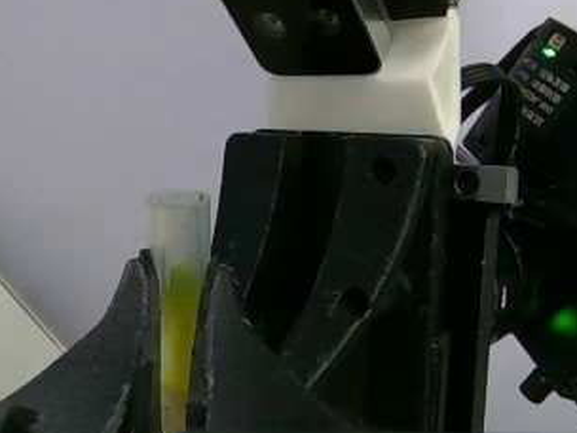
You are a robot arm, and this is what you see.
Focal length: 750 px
Which is the more faraway one, pixel 276,388 or pixel 509,390?
Answer:
pixel 509,390
From where the camera stands, is pixel 88,111 or pixel 558,135 closer?
Answer:
pixel 558,135
Length of the straight line joining pixel 369,295 and pixel 88,111 (m)? Number only.
Answer:
0.647
Measure how far pixel 558,135 and pixel 156,135 are from each other. Measure in m. Number only.
Answer:
0.561
Depth to pixel 156,135, please. Measure in m. Number only.
Answer:
0.758
How far away from the viewer does pixel 169,169 sit (m)? Number only.
Answer:
0.760
Tell me how far into the scene pixel 369,295 sits, measured from the camera. Measure in m. Number only.
Answer:
0.177
